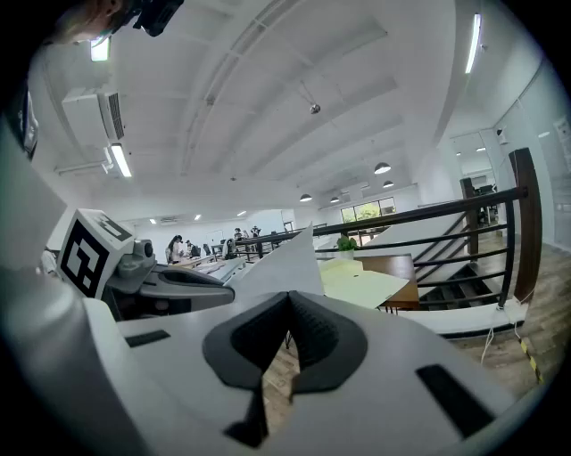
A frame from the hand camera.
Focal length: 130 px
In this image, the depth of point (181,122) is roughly 1.82 metres.
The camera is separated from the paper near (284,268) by 0.18 metres.
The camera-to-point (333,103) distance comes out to 2.34 metres.
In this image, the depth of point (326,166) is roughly 4.91 metres.
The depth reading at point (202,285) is 0.13 metres.
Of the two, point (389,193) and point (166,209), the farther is point (389,193).
